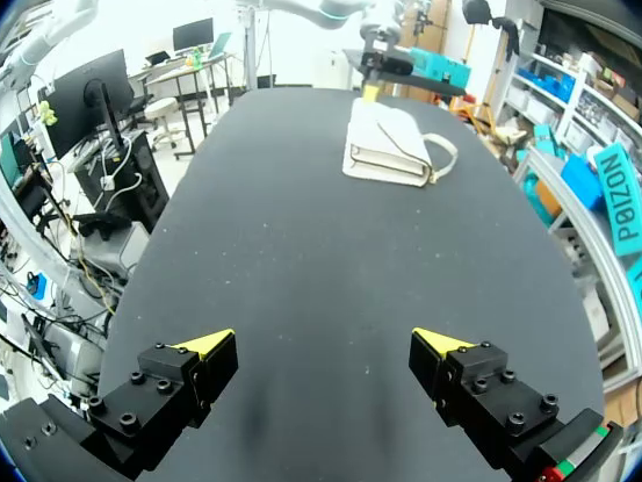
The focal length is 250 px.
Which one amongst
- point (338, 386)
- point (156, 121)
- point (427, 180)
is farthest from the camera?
point (156, 121)

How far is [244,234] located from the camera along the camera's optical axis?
0.288 m

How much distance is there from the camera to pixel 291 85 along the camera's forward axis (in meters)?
2.789

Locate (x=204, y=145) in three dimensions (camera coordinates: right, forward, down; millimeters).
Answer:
(-232, 427, -190)

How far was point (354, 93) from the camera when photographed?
685mm

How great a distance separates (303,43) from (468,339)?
3.303 metres

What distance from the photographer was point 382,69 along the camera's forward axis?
417 millimetres

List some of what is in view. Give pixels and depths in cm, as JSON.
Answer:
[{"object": "bag", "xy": [386, 145], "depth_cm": 34.3}]

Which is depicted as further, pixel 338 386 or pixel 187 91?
pixel 187 91

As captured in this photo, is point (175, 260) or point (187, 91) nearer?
point (175, 260)

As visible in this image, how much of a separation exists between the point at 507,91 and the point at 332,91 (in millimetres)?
3302

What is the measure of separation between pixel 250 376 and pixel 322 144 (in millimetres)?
394

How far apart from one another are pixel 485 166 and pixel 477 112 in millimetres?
3335

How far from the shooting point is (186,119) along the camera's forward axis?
1531mm

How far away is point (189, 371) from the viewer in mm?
67

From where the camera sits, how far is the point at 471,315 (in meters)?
0.231

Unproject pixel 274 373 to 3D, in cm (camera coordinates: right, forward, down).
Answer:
(-4.1, 19.0, 11.5)

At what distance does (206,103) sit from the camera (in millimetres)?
2555
